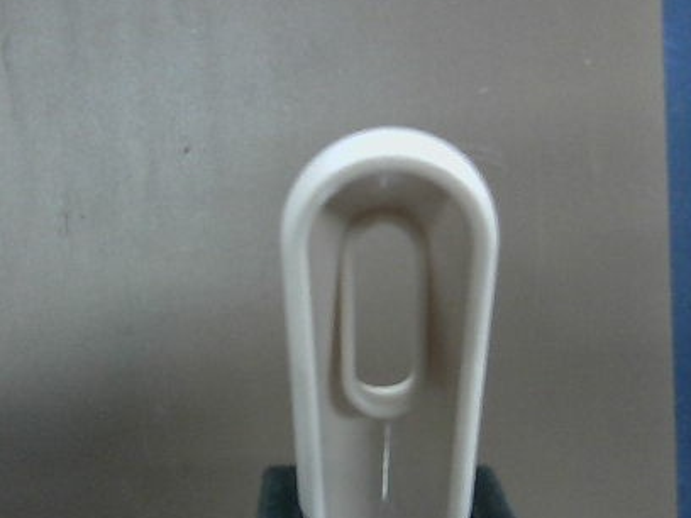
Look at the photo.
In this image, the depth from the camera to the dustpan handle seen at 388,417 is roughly 15 centimetres.
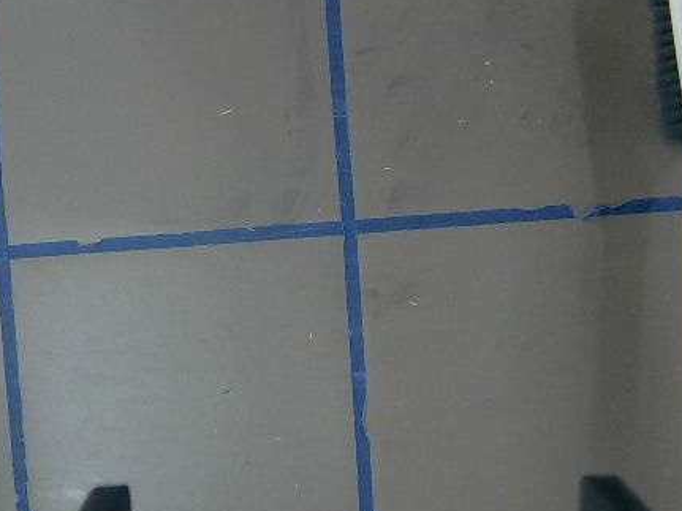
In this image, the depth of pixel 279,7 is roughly 50 centimetres.
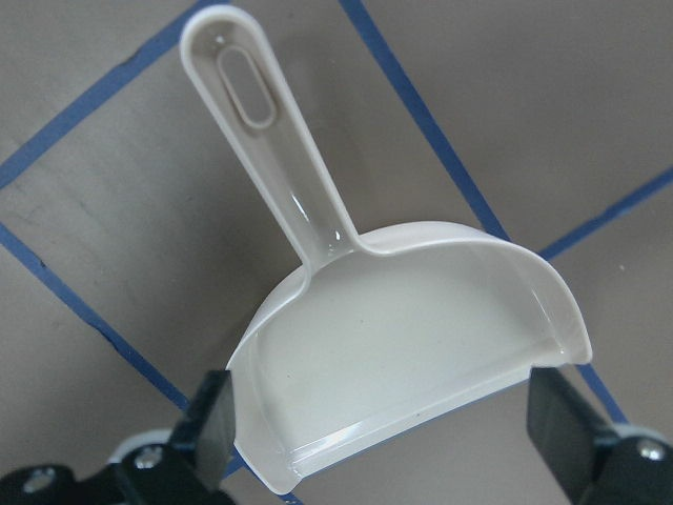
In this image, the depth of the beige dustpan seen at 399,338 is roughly 33 centimetres.
